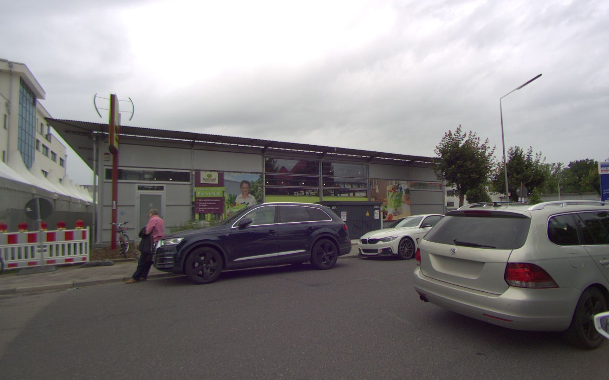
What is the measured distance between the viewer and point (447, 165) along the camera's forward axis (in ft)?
63.8

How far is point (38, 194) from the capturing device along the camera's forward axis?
16.5 meters

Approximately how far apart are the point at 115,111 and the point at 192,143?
484cm

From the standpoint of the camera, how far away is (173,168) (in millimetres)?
15114

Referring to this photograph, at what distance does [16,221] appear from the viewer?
12327 mm

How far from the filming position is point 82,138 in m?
15.2

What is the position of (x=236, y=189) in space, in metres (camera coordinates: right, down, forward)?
(-3.74, -0.16, 16.52)

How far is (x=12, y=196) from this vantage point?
510 inches

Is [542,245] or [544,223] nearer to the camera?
[542,245]

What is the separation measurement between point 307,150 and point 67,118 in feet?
37.1

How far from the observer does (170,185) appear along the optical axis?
1502cm

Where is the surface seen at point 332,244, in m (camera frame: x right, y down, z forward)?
(0.67, 1.34, 8.25)

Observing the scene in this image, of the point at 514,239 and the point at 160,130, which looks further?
the point at 160,130

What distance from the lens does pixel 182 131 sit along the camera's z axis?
602 inches

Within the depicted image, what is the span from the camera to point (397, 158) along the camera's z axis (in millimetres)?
22158

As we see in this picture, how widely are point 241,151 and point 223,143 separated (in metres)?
1.12

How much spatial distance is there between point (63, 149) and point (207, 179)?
174ft

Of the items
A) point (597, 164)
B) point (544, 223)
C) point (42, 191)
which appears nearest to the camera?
point (544, 223)

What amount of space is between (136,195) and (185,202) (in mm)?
2148

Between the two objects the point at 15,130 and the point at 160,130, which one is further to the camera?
the point at 15,130

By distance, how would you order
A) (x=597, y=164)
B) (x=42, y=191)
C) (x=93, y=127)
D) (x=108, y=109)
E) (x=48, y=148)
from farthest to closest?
(x=48, y=148) → (x=597, y=164) → (x=42, y=191) → (x=93, y=127) → (x=108, y=109)

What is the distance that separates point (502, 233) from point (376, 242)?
22.0ft

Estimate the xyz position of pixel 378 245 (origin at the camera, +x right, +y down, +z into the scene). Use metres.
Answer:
(2.20, 1.57, 9.59)
